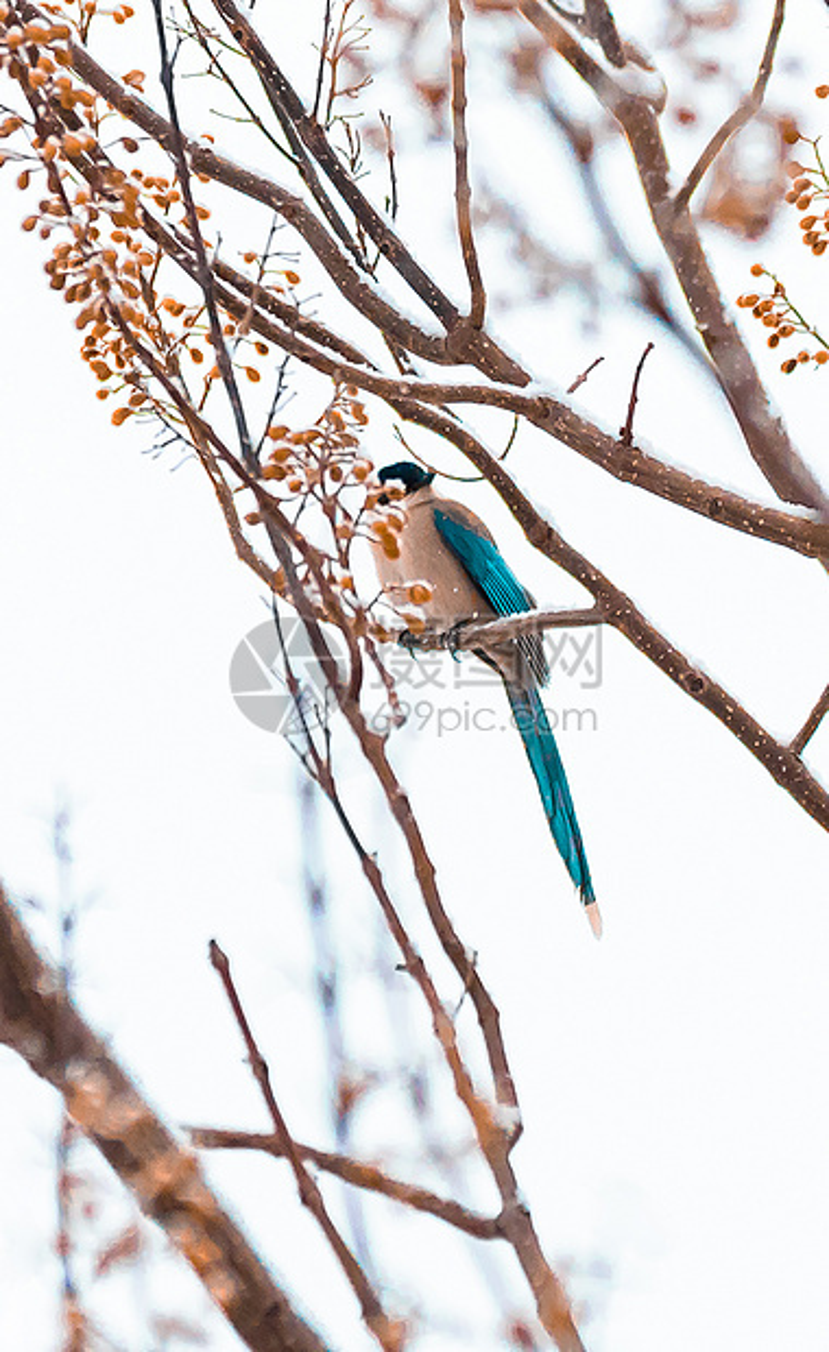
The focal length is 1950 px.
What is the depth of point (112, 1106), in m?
0.59
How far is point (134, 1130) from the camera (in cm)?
59.2
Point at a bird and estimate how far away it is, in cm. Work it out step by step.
Pixel: (481, 596)
Opposite edges: (398, 461), (598, 936)
Span in pixels = √((598 − 398)² + (936 − 461)²) = 515 px
Actual span ≈ 33.0 cm
Depth = focal length × actual span ÷ span in pixels = 1950 × 33.0 ÷ 515 = 125.0 cm
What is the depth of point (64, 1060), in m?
0.59
